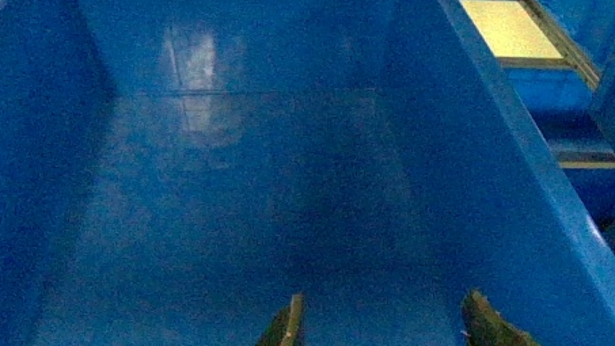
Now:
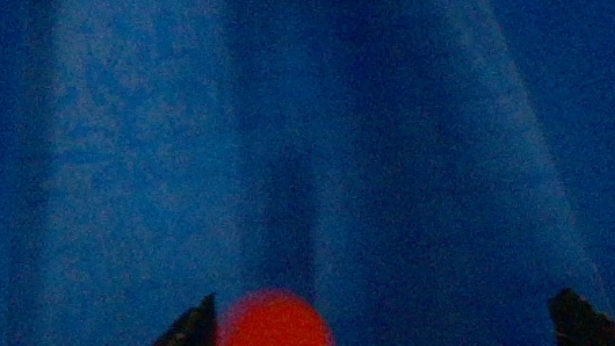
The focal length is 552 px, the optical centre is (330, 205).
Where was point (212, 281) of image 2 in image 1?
[184, 246]
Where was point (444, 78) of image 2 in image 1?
[352, 154]
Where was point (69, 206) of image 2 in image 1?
[102, 201]
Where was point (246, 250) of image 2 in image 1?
[209, 231]
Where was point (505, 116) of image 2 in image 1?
[387, 175]
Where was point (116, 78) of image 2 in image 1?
[145, 140]
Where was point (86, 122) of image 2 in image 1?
[121, 160]
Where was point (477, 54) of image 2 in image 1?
[374, 144]
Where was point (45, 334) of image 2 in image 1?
[72, 263]
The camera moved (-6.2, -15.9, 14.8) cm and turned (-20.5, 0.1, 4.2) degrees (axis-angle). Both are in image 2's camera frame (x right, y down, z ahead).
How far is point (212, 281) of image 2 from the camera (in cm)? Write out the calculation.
Match in image 1: (184, 246)
Lens distortion: small
Without the rotation = (184, 246) rotated by (20.5, -0.1, -4.2) degrees = (174, 56)
Parallax in y = 56 - 281 = -225 px
Pixels from centre = 56 - 205 = -149 px
Depth = (focal length * move down - pixels from centre * move ahead) / parallax = (552 * (-15.9) - (-149) * 14.8) / (-225) = (-8776.8 - (-2205.2)) / (-225) = -6571.6 / (-225) = 29.2 cm
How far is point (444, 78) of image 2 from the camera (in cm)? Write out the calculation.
Match in image 1: (352, 154)
Lens distortion: small
Without the rotation = (352, 154) rotated by (20.5, -0.1, -4.2) degrees = (341, -63)
Parallax in y = -63 - 78 = -141 px
Pixels from centre = -63 - 205 = -268 px
Depth = (focal length * move down - pixels from centre * move ahead) / parallax = (552 * (-15.9) - (-268) * 14.8) / (-141) = (-8776.8 - (-3966.4)) / (-141) = -4810.4 / (-141) = 34.1 cm
